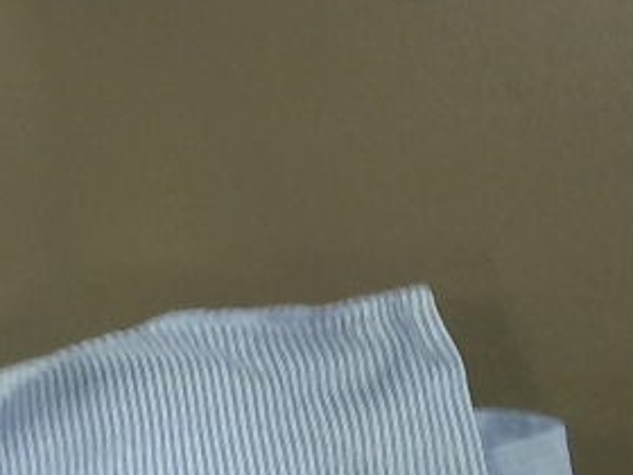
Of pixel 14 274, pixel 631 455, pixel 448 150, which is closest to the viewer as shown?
pixel 631 455

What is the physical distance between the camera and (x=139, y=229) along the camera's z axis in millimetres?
291

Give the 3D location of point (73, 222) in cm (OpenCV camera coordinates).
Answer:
(-6.9, -0.4, 29.6)

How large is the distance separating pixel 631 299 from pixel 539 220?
0.097 ft

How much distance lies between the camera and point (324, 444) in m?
0.257

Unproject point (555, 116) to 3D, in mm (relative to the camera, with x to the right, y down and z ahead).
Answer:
(60, -30, 269)

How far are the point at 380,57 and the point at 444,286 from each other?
63mm

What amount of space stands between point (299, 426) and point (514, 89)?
0.334ft

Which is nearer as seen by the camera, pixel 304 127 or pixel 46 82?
pixel 304 127

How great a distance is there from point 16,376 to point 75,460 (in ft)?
0.088

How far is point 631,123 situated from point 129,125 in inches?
5.30

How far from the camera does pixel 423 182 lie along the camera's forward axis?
10.79 inches

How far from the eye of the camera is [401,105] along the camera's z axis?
278 mm

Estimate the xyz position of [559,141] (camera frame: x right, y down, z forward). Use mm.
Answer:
(61, -24, 267)

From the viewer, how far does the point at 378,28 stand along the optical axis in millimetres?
283

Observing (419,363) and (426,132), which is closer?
(419,363)

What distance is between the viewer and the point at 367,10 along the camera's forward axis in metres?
0.284

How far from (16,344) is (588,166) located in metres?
0.164

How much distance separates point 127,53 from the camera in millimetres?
300

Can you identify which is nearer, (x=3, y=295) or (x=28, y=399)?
(x=28, y=399)

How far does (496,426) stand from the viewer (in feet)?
0.829

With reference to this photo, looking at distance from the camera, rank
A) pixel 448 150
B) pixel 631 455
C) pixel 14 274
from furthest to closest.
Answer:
pixel 14 274, pixel 448 150, pixel 631 455

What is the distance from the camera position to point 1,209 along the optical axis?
30.2cm
